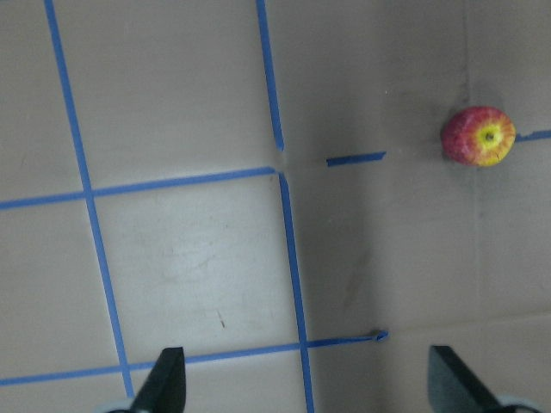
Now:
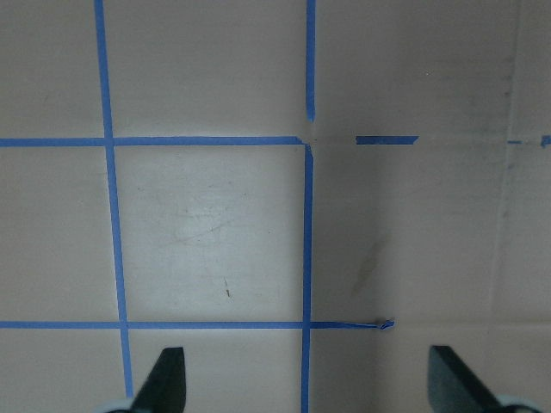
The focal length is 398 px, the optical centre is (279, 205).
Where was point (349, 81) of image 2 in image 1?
[313, 107]
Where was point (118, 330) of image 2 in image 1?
[120, 374]
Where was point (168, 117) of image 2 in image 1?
[142, 163]
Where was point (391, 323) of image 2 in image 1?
[385, 333]
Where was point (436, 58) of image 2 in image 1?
[392, 75]
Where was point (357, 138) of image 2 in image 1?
[328, 160]
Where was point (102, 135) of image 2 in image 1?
[80, 189]
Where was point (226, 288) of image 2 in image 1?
[221, 320]
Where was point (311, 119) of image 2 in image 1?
[280, 148]
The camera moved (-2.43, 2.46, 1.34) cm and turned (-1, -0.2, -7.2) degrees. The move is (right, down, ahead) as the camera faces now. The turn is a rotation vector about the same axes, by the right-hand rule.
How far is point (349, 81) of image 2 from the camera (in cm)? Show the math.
Match in image 1: (313, 107)
Lens distortion: small
With the camera's turn undone = (313, 107) rotated by (1, 0.2, 7.2) degrees = (327, 105)
Parallax in y = 105 − 81 = 24 px
Pixels from centre = 105 − 205 = -100 px
Depth = (focal length × move down − pixels from centre × move ahead) ÷ parallax = (398 × 2.46 − (-100) × 1.34) ÷ 24 = (979.08 − (-134)) ÷ 24 = 1113.08 ÷ 24 = 46.4 cm
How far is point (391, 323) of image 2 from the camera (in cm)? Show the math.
Match in image 1: (385, 333)
Lens distortion: small
With the camera's turn undone = (385, 333) rotated by (1, 0.2, 7.2) degrees = (370, 338)
Parallax in x = 370 − 391 = -21 px
Pixels from centre = 370 − 279 = 91 px
Depth = (focal length × move right − pixels from centre × move ahead) ÷ parallax = (398 × (-2.43) − 91 × 1.34) ÷ (-21) = (-967.14 − 121.94) ÷ (-21) = -1089.08 ÷ (-21) = 51.9 cm
